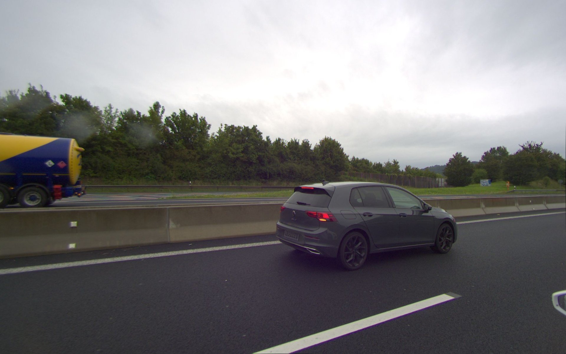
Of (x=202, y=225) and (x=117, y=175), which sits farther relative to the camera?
(x=117, y=175)

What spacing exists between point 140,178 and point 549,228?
41451 millimetres

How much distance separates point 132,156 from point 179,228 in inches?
1500

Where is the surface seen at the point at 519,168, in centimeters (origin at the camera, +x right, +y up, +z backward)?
(4880, 208, -6047)

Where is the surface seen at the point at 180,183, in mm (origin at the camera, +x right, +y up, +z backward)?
(-15333, -546, -42680)

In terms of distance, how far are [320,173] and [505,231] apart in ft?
182

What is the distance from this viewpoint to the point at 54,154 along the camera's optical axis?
13.7 meters

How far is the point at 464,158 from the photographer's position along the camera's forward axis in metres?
64.5

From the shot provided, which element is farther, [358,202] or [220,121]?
[220,121]

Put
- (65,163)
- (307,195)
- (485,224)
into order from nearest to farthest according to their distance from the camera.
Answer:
(307,195) < (485,224) < (65,163)

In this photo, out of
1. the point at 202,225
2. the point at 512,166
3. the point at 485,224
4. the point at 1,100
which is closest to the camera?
the point at 202,225

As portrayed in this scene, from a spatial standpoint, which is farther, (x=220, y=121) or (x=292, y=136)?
(x=292, y=136)

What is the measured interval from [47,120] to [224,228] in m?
37.8

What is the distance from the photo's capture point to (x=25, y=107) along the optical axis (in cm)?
3315

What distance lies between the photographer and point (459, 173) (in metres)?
64.3

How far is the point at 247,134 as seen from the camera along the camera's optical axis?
5750 cm

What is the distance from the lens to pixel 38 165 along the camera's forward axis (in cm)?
1347

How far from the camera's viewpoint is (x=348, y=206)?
4.92 meters

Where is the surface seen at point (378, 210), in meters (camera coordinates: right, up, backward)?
(1.70, -0.55, -5.26)

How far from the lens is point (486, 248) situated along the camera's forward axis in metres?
6.45

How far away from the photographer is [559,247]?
22.0 ft

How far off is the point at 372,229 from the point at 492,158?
9313 cm

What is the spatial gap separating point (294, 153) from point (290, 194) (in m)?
58.0
